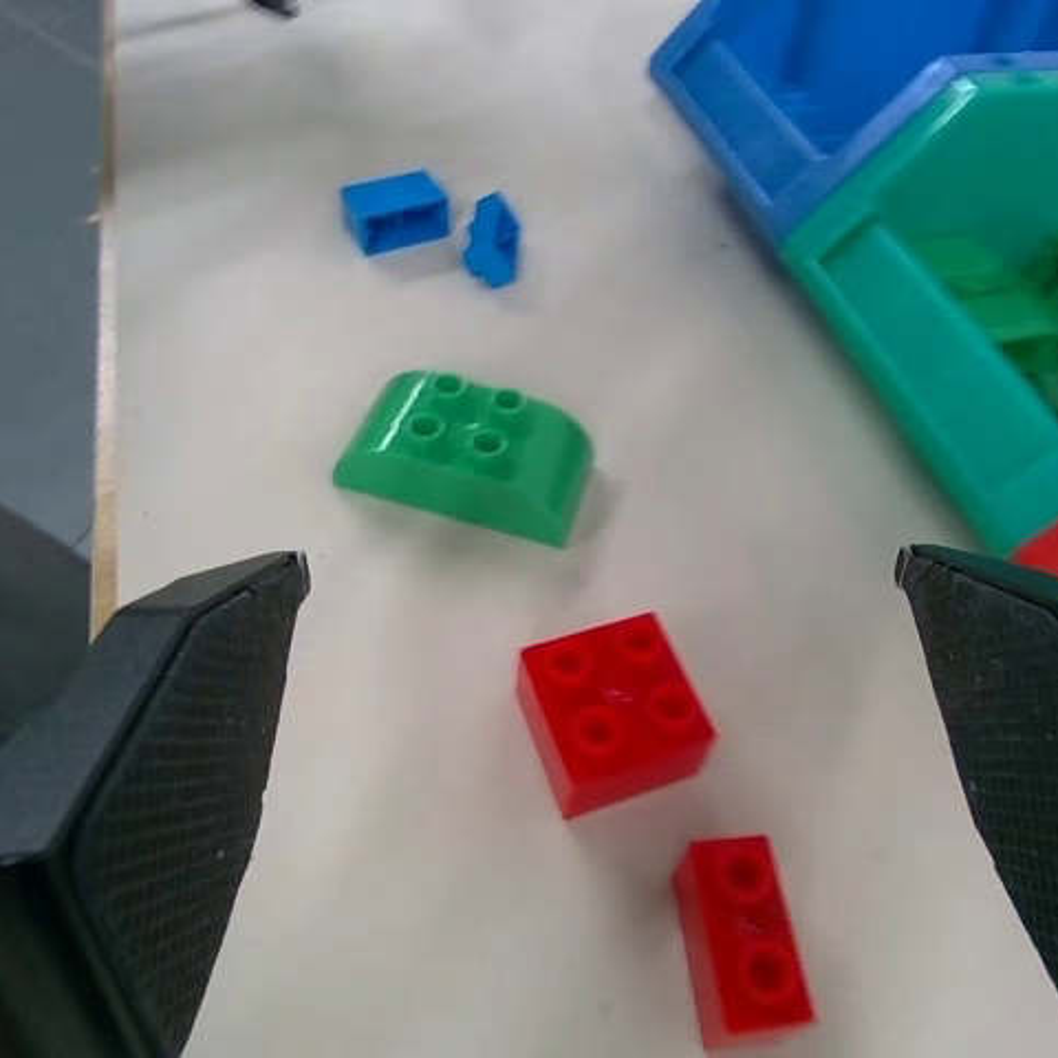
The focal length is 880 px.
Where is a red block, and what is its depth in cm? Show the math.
Position in the image: (620, 728)
Endpoints: (585, 630), (643, 790)
Apparent span = sqrt((643 - 585)^2 + (790 - 630)^2) = 170 px
True span: about 3.5 cm
Depth = focal length * true span / apparent span = 880 * 3.5 / 170 = 18.1 cm
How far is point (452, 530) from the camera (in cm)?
22.5
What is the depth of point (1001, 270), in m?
0.25
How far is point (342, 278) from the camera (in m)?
0.28
